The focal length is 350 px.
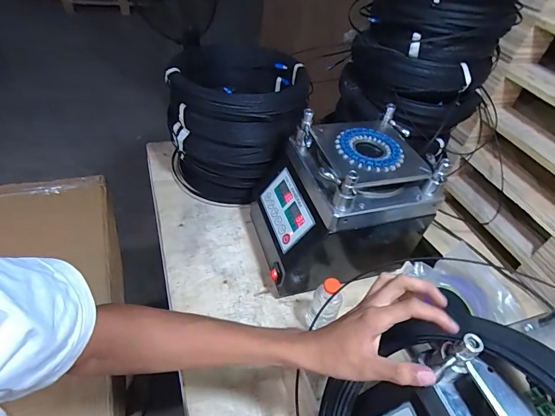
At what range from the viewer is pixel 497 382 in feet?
1.16

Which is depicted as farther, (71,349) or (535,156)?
(535,156)

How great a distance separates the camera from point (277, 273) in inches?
26.12

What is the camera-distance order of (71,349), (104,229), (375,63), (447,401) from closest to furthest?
(71,349)
(447,401)
(375,63)
(104,229)

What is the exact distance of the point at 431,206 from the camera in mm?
618

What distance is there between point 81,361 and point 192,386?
23.5 cm

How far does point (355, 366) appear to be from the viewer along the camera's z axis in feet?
1.21

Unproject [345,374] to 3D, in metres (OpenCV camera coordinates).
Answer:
(0.071, 0.176, 0.372)

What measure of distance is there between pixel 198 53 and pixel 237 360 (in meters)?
0.73

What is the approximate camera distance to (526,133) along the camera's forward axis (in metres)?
0.91

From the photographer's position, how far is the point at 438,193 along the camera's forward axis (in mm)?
612

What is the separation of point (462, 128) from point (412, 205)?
534 millimetres

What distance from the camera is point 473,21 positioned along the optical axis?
71.8 cm

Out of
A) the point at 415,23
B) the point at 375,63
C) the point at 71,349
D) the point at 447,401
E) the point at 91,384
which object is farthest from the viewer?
the point at 375,63

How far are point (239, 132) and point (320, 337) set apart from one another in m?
0.46

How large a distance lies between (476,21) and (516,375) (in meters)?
0.68

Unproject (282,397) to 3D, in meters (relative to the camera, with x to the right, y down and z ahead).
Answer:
(0.008, 0.309, 0.575)

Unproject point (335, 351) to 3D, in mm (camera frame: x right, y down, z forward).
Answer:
(62, 154, 380)

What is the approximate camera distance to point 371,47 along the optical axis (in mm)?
847

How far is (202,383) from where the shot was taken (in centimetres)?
57.5

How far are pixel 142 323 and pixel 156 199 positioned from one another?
0.48m

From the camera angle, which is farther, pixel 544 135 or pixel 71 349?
pixel 544 135

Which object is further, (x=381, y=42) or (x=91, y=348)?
(x=381, y=42)
